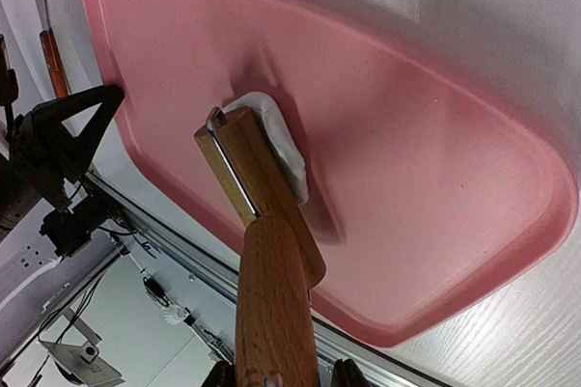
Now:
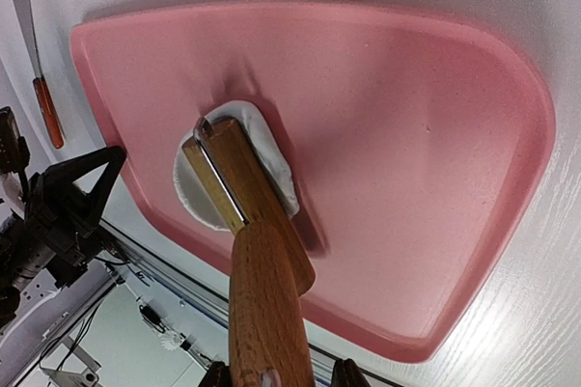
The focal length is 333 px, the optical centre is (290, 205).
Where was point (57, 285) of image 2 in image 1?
[57, 253]
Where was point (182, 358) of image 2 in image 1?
[185, 333]
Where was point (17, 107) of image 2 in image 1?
[23, 69]
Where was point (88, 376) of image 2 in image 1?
[88, 350]
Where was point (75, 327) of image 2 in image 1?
[76, 299]
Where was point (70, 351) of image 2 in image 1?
[71, 324]
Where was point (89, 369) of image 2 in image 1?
[89, 342]
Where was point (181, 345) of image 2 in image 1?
[185, 320]
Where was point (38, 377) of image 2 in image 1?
[36, 350]
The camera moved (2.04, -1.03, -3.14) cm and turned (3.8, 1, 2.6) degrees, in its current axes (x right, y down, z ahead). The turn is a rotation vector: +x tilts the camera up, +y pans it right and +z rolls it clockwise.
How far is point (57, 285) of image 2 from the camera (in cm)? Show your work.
Match in image 1: (57, 253)
Lens distortion: too large to triangulate
Estimated depth ≈ 50.4 cm
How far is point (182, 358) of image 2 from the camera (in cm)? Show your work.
Match in image 1: (185, 333)
Lens distortion: too large to triangulate
Estimated depth ≈ 175.3 cm
